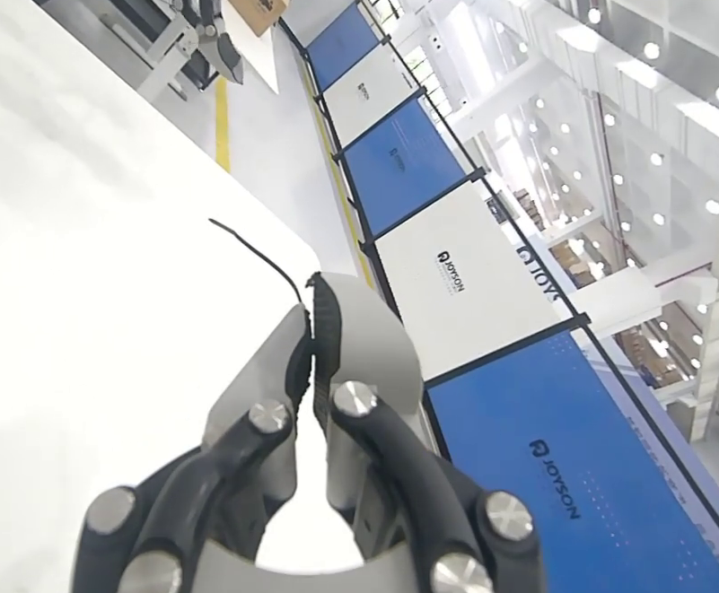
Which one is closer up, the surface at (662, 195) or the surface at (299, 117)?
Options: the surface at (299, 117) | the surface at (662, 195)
the surface at (299, 117)

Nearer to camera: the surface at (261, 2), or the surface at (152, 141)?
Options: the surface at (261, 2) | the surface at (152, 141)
the surface at (152, 141)

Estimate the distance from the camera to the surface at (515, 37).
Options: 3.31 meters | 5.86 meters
5.86 meters

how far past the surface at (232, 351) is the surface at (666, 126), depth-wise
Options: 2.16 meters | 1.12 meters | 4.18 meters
4.18 meters

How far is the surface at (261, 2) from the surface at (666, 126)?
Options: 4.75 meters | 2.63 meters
4.75 meters

